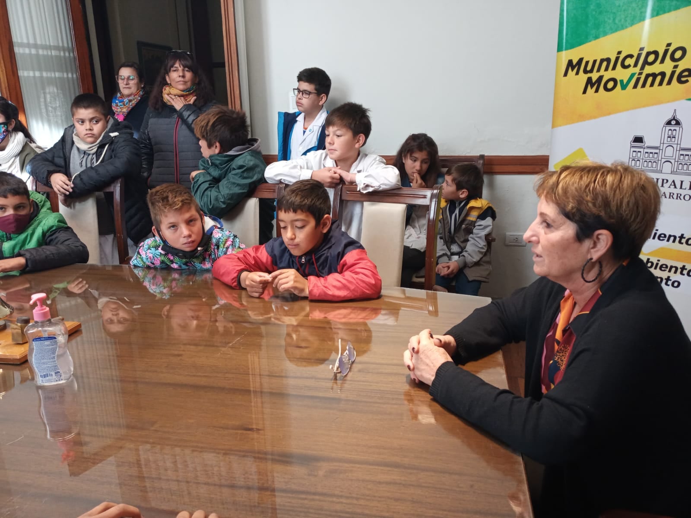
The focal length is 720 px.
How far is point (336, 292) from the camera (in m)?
1.907
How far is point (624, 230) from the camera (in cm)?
142.5
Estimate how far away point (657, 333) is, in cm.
136.8
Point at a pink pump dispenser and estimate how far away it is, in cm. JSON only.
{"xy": [48, 345], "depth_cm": 152.2}
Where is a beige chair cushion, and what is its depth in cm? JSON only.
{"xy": [384, 238], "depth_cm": 233.3}
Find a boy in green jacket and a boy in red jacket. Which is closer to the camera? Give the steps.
Boy in green jacket: pixel (229, 166), depth ~ 274.3 cm
Boy in red jacket: pixel (304, 254), depth ~ 210.3 cm
Compare the depths: 210.3 < 274.3
Closer: boy in red jacket
